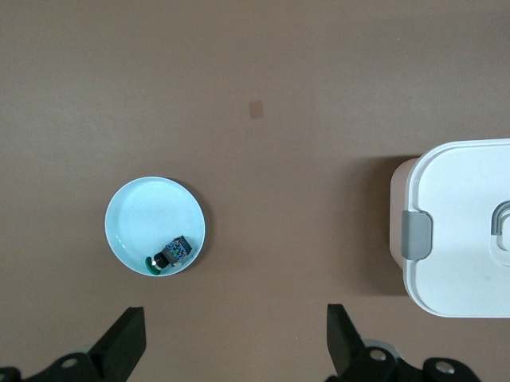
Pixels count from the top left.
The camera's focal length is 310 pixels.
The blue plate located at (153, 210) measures 18 cm across.
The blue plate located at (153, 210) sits 57 cm from the camera.
